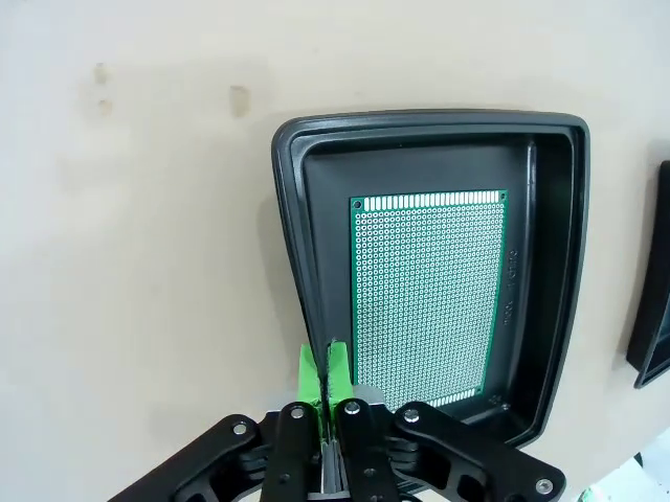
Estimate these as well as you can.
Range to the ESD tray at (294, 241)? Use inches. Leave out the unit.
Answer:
4.6
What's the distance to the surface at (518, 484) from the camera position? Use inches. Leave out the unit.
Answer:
2.7
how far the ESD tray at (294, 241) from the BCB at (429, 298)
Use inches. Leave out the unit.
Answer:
2.7
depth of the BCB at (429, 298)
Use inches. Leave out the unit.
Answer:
6.1
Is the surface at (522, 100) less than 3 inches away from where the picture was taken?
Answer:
no
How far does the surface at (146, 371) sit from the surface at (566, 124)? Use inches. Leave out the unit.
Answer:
8.3
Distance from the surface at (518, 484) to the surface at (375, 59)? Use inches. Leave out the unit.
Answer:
5.9
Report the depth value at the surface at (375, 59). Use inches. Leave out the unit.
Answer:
5.4
